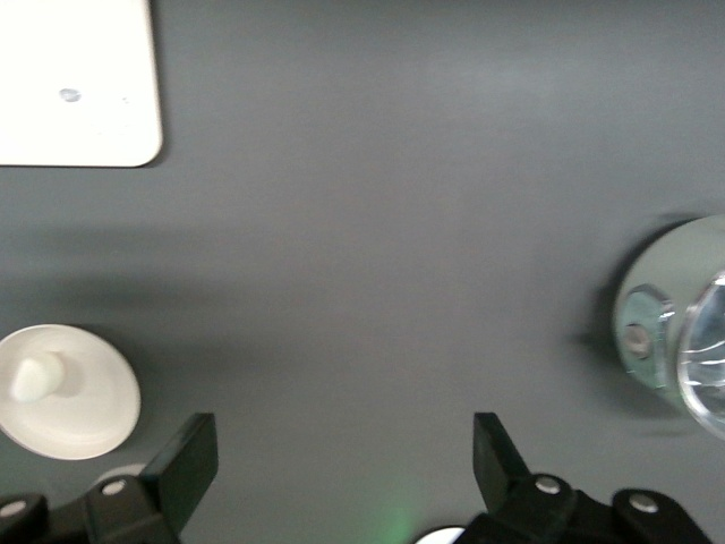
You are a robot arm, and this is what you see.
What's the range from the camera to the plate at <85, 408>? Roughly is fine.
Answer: 60 centimeters.
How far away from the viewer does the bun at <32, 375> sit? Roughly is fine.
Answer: 53 centimeters.
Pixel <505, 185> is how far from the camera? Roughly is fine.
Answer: 54 centimeters.
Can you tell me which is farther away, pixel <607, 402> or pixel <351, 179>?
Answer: Pixel <607, 402>.
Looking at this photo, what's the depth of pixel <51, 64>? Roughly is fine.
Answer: 50 centimeters.
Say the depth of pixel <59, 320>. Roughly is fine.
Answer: 58 centimeters.
